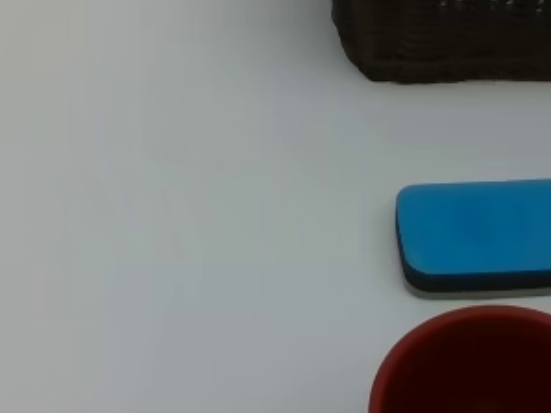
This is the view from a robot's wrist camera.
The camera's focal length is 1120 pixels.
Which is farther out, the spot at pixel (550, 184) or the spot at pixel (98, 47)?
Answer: The spot at pixel (98, 47)
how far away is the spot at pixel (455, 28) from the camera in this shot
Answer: Approx. 53.5 cm
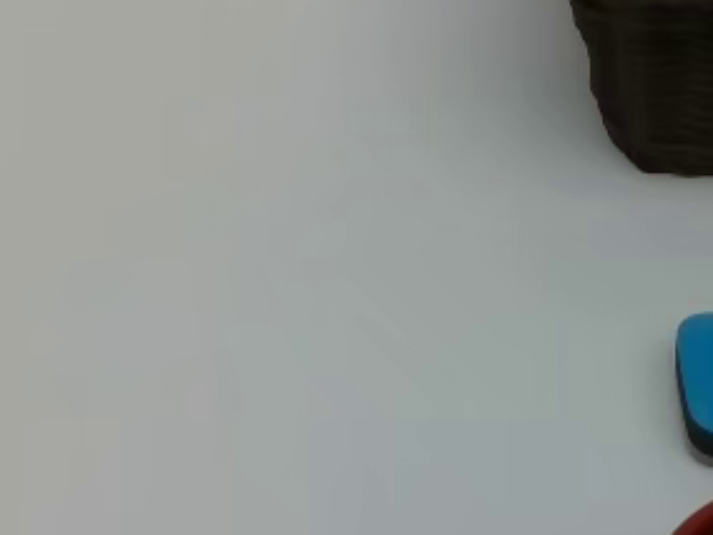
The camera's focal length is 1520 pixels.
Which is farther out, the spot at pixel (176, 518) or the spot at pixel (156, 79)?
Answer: The spot at pixel (156, 79)
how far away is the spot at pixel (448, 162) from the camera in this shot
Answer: Approx. 57.5 cm
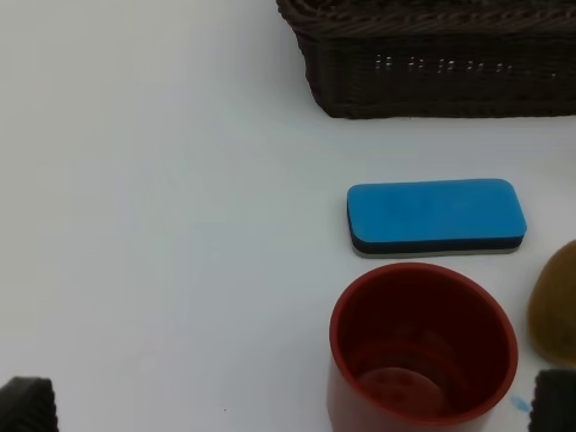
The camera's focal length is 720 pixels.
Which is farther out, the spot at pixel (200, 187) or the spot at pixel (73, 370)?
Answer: The spot at pixel (200, 187)
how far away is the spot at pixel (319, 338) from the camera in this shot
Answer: Approx. 43.9 cm
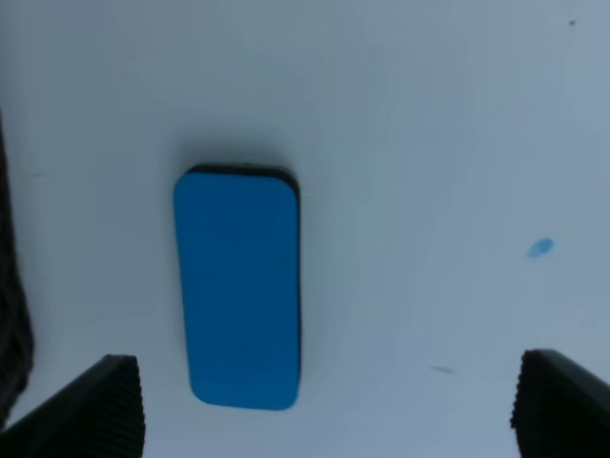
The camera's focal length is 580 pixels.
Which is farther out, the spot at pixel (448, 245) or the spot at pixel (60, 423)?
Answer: The spot at pixel (448, 245)
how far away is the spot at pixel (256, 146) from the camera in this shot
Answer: Approx. 23.3 cm
